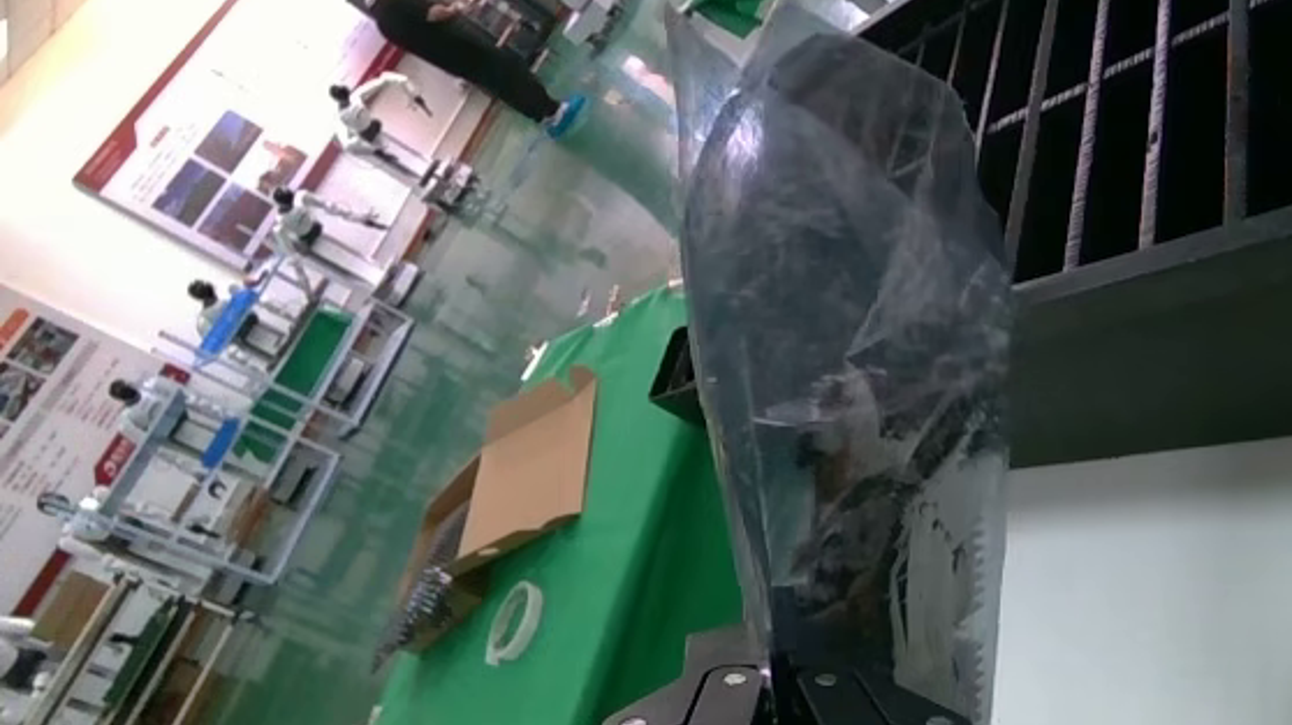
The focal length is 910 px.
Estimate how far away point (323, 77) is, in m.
7.455
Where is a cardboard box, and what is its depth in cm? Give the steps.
Position in the image: (522, 487)
Endpoints: (409, 650), (594, 375)
Size in the image = √((594 - 409)² + (650 - 375)²) = 331 px
True size ≈ 44.0 cm
Depth = focal length · true size / size in the image = 910 · 44.0 / 331 = 121.0 cm
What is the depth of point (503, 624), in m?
1.041
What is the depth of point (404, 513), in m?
4.564
